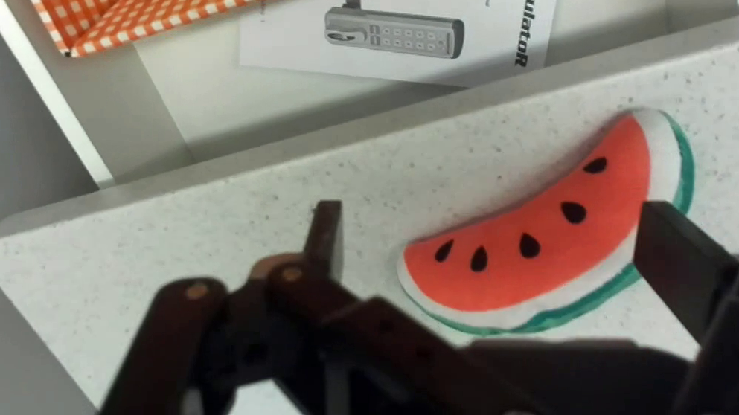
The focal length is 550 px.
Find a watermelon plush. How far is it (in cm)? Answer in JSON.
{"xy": [516, 272], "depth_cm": 21.5}
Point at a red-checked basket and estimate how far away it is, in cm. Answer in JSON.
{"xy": [100, 14], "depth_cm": 32.3}
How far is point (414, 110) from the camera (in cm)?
25.8
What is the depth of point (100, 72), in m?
0.360
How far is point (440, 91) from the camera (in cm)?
38.6
